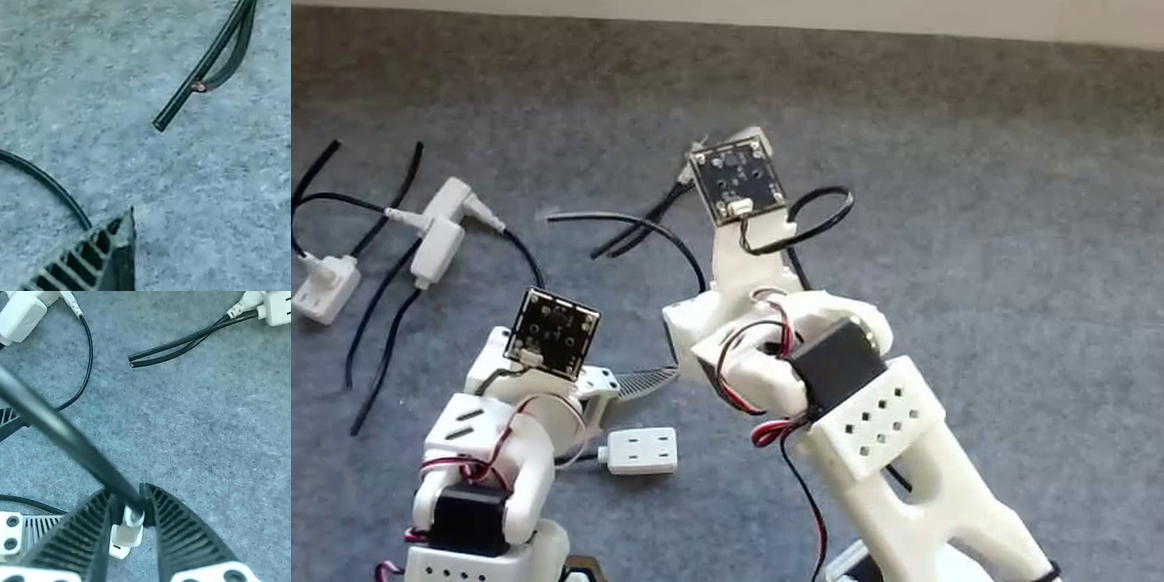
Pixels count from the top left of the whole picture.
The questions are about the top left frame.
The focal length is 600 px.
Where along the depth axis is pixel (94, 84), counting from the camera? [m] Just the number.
0.273
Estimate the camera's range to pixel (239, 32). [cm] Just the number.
25.9
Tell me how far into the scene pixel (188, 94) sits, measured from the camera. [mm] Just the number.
248
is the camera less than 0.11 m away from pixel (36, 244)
no
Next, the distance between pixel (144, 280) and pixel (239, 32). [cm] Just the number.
11.3
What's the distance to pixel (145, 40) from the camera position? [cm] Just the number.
27.8
